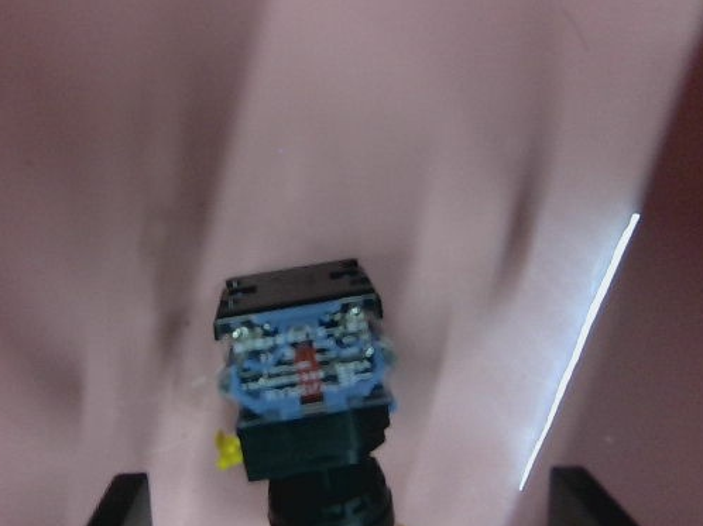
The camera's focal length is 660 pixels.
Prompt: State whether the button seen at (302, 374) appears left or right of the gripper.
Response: left

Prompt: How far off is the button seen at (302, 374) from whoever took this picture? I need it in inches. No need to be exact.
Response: 5 inches

